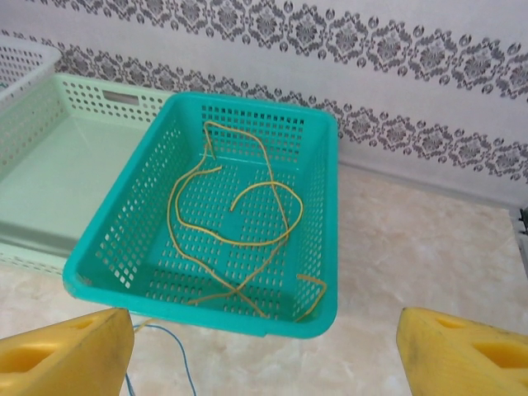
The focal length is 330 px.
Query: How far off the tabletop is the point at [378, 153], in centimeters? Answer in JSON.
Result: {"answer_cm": 2.0}
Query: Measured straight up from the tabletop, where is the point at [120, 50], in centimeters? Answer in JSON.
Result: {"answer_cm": 10.5}
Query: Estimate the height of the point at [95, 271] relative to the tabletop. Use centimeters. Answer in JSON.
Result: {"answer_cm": 7.7}
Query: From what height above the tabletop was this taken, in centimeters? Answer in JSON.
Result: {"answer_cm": 39.3}
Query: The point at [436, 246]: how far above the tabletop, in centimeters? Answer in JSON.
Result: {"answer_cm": 0.0}
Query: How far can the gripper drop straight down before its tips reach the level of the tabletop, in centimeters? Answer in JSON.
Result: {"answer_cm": 29.9}
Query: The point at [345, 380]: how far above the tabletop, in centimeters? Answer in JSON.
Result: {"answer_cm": 0.0}
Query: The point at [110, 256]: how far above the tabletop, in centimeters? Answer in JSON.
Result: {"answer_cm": 6.8}
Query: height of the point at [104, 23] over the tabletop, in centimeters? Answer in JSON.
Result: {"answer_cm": 14.6}
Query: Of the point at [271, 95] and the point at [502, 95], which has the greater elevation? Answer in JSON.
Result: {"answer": "point at [502, 95]"}
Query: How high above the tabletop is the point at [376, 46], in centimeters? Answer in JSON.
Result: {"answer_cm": 19.6}
